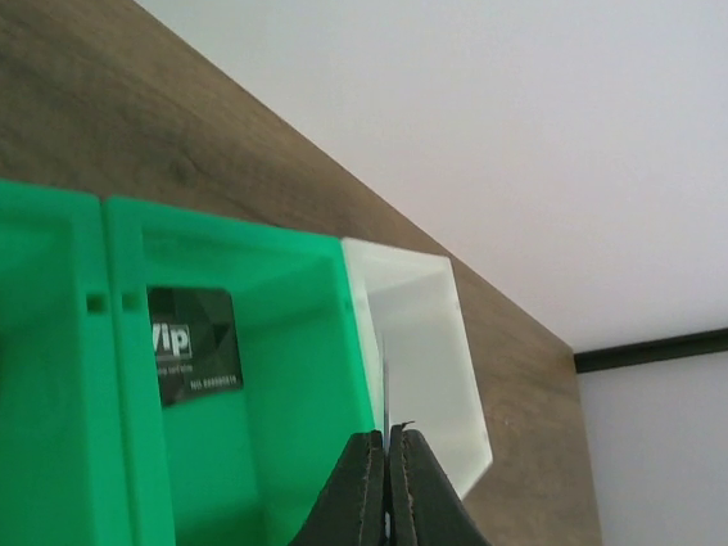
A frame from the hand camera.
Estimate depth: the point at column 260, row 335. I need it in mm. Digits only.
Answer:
275
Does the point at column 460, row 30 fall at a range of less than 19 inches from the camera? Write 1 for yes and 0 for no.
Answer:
1
